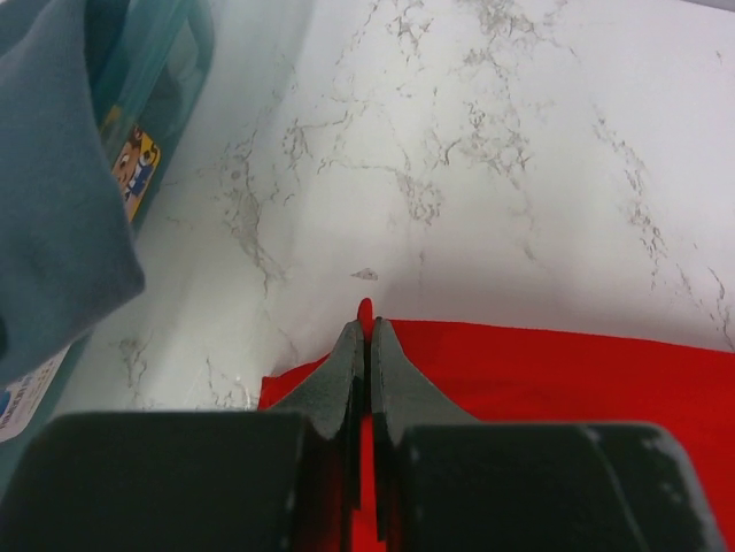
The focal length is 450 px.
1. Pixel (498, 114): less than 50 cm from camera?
Yep
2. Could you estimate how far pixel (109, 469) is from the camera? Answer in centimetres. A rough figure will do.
Approx. 3 cm
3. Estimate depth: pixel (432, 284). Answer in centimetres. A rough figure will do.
Approx. 21 cm
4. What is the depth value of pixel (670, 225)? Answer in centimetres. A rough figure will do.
Approx. 21 cm
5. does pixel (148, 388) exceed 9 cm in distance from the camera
Yep
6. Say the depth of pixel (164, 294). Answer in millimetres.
Approx. 207 mm
